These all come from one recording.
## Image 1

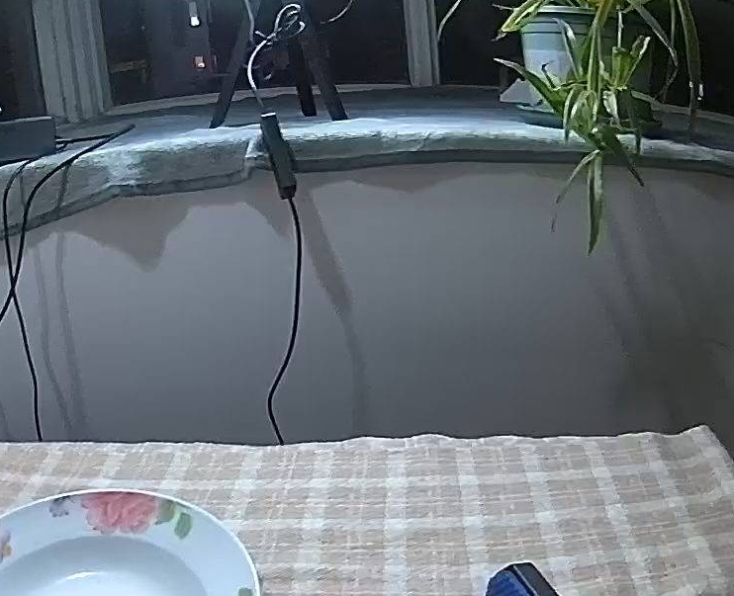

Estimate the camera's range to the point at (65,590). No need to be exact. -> Around 264 mm.
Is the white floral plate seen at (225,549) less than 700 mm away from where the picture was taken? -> Yes.
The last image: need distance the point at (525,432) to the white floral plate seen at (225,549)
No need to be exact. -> Around 392 mm.
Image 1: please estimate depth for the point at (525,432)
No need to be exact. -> Around 591 mm.
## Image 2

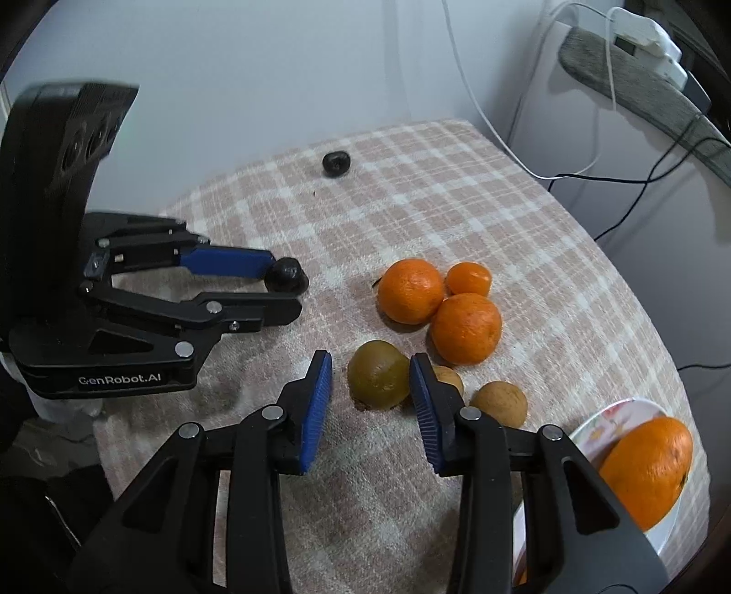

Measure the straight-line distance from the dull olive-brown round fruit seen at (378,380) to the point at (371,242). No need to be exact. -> Around 102 mm.
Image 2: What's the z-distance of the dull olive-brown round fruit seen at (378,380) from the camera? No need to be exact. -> Around 121 mm.
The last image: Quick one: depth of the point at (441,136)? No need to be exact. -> Around 275 mm.
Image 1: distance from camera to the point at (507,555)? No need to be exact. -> Around 312 mm.
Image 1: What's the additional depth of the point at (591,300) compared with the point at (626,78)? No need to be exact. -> Around 153 mm.
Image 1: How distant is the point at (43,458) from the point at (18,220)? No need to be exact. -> Around 232 mm.
